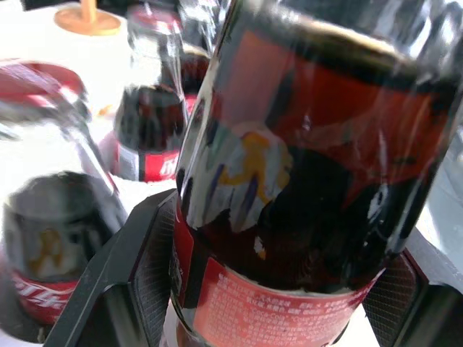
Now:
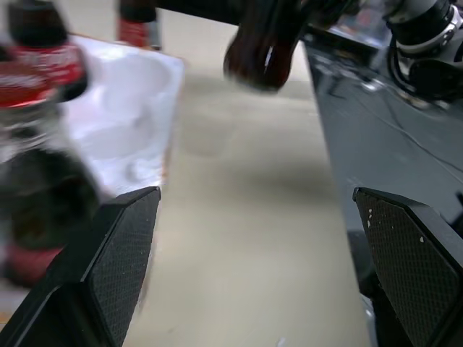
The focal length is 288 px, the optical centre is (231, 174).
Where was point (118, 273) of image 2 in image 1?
on the gripper
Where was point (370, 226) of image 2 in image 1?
on the gripper
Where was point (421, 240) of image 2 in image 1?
on the gripper
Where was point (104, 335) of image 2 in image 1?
on the gripper
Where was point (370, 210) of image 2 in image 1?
on the gripper
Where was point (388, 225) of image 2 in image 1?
on the gripper
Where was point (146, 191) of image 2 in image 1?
on the gripper
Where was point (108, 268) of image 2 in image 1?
on the gripper
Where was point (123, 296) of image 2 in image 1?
on the gripper
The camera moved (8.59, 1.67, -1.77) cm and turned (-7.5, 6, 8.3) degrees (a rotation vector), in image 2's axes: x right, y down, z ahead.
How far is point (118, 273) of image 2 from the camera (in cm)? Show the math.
Match in image 1: it moves with the camera, so can't triangulate
Estimated depth: about 6.6 cm
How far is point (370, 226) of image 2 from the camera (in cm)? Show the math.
Match in image 1: it moves with the camera, so can't triangulate
Estimated depth: about 9.2 cm
